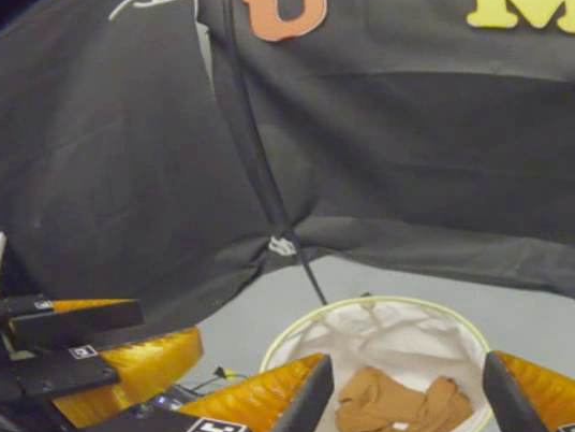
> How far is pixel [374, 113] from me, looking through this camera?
32.4 in
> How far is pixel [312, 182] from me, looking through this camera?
43.4 in
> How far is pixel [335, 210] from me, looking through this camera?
45.7 in
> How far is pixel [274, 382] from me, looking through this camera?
4.8 in
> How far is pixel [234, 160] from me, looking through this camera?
40.5 in
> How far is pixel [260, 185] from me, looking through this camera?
43.5 in
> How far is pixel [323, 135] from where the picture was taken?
37.2 in
